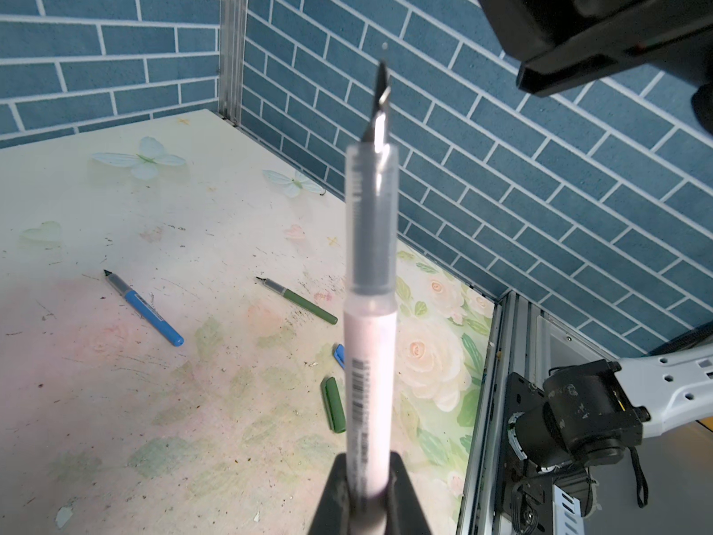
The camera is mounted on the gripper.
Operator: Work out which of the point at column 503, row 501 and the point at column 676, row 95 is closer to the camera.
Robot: point at column 503, row 501
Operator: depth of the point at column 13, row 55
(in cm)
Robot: 39.6
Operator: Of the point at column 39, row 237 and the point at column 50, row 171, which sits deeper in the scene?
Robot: point at column 50, row 171
